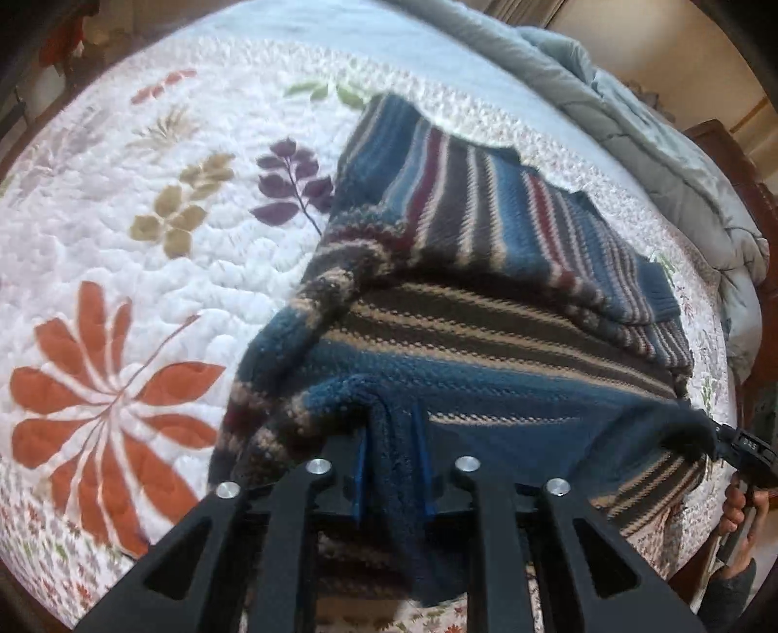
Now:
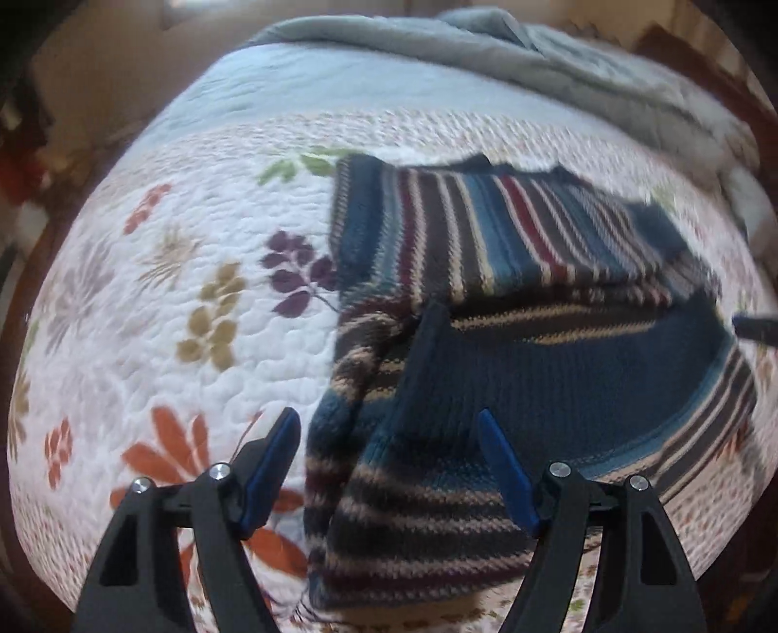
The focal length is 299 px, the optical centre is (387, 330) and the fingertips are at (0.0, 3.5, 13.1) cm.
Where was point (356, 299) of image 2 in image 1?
[351, 221]
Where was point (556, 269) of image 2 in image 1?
[564, 273]
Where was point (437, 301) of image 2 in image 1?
[438, 256]
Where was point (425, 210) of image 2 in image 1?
[449, 171]
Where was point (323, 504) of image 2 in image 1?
[237, 451]
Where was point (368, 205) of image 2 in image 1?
[394, 142]
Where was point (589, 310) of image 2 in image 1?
[578, 331]
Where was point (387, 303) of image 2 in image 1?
[386, 234]
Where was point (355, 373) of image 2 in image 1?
[325, 297]
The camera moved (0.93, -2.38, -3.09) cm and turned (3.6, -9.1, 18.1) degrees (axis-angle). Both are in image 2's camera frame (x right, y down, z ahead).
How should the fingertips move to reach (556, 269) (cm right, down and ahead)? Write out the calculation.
Match in image 1: (564, 273)
Lens distortion: significant, but it mostly cancels in the depth
Corrected for the turn = (564, 273) rotated by (-3.6, 9.1, -18.1) degrees = (603, 222)
Shift in x = 603 - 556 = 47 px
Pixels from centre = 603 - 387 = 216 px
Depth = (focal length * move right - pixels from centre * move ahead) / shift = (299 * 0.93 - 216 * (-3.09)) / 47 = (278.07 - (-667.44)) / 47 = 945.51 / 47 = 20.1 cm
Right of the camera: about 13.0 cm
Down from the camera: about -4.8 cm
Offset = (right, down, depth) - fingertips = (13.0, -4.8, 20.1) - (0.0, 3.5, 13.1) = (13.0, -8.3, 7.0) cm
Between the fingers? no
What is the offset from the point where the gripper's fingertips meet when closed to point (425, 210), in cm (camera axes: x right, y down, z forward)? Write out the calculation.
Match in image 1: (449, 171)
Lens distortion: too large to triangulate
Depth: about 24.0 cm
Right of the camera: about 3.3 cm
Down from the camera: about -10.3 cm
Offset = (right, down, depth) - fingertips = (3.3, -10.3, 24.0) - (0.0, 3.5, 13.1) = (3.3, -13.8, 10.9) cm
Between the fingers? no
